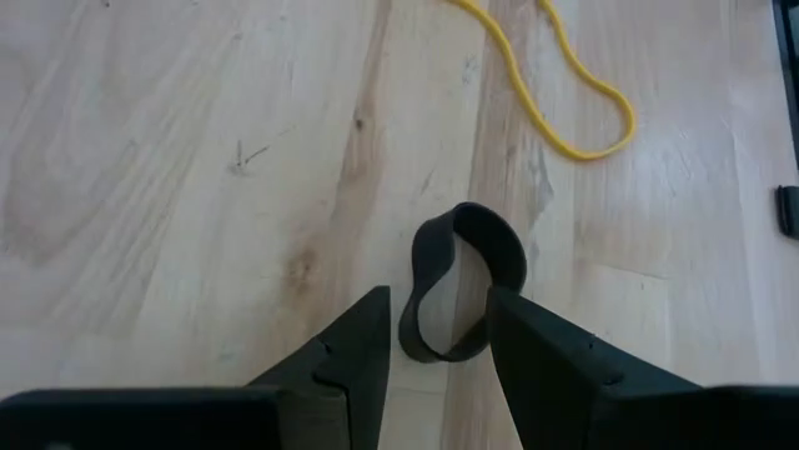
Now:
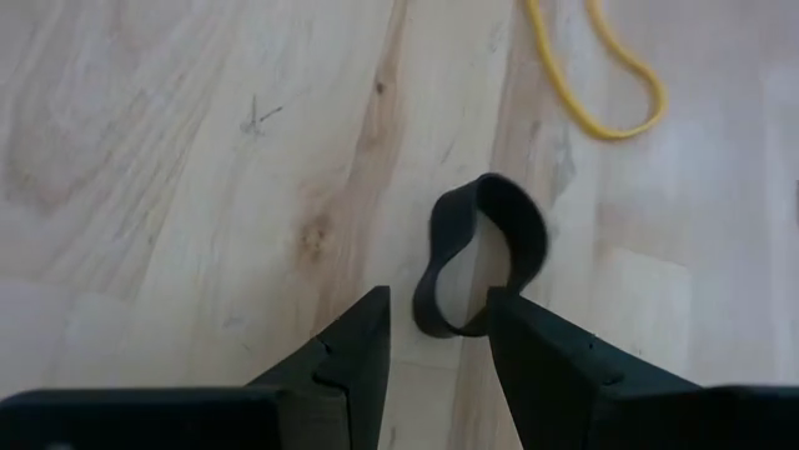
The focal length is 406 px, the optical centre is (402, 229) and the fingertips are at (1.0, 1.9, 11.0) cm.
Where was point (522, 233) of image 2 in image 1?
[501, 257]
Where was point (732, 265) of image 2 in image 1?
[711, 275]
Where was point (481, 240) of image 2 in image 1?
[461, 266]
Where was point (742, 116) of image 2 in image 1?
[712, 132]
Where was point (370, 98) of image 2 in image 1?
[349, 134]
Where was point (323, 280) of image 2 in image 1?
[311, 311]
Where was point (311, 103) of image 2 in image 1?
[294, 142]
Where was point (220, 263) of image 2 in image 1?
[210, 300]
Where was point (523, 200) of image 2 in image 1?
[500, 226]
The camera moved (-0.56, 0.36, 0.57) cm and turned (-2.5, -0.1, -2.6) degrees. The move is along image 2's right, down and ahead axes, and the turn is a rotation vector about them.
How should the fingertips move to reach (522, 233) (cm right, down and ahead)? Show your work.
Same point in image 1: (501, 257)
Lens distortion: small
With the camera's turn undone = (501, 257) rotated by (2.5, 0.1, 2.6) degrees = (501, 244)
Shift in x = 501 - 522 = -21 px
Pixels from centre = 501 - 402 = 99 px
Depth = (focal length * move right - pixels from centre * move ahead) / shift = (406 * (-0.56) - 99 * 0.57) / (-21) = (-227.36 - 56.43) / (-21) = -283.79 / (-21) = 13.5 cm
Right of the camera = (x - centre x) * depth / focal length = (522 - 402) * 13.5 / 406 = 4.0 cm
Down from the camera = (y - centre y) * depth / focal length = (233 - 229) * 13.5 / 406 = 0.1 cm
From the fingertips = (right, down, depth) - fingertips = (4.0, 0.1, 13.5) - (1.0, 1.9, 11.0) = (3.0, -1.8, 2.5) cm
Between the fingers? no
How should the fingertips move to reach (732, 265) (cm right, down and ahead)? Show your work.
Same point in image 1: (711, 275)
Lens distortion: small
With the camera's turn undone = (711, 275) rotated by (2.5, 0.1, 2.6) degrees = (709, 271)
Shift in x = 709 - 732 = -23 px
Pixels from centre = 709 - 402 = 307 px
Depth = (focal length * move right - pixels from centre * move ahead) / shift = (406 * (-0.56) - 307 * 0.57) / (-23) = (-227.36 - 174.99) / (-23) = -402.35 / (-23) = 17.5 cm
Right of the camera: about 14.4 cm
Down from the camera: about 1.6 cm
From the fingertips = (right, down, depth) - fingertips = (14.4, 1.6, 17.5) - (1.0, 1.9, 11.0) = (13.4, -0.3, 6.5) cm
Between the fingers? no
